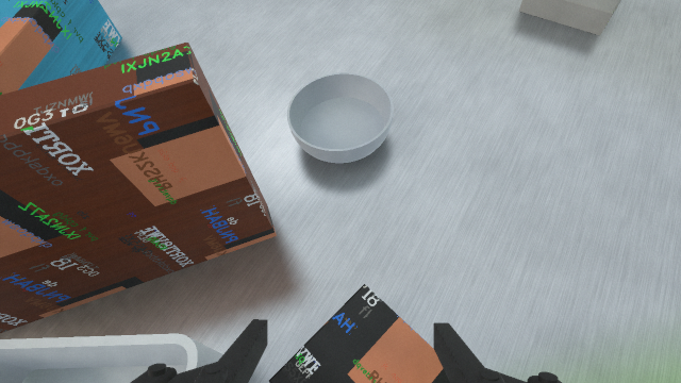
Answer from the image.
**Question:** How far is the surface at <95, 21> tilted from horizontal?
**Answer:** 90 degrees

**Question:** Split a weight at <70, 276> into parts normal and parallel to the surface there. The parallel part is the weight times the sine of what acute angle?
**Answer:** 90 degrees

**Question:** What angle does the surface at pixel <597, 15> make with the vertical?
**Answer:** 2 degrees

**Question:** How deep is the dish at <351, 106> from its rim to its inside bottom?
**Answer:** 18 mm

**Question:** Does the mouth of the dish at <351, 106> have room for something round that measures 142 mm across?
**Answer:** no

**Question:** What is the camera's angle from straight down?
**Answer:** 32 degrees

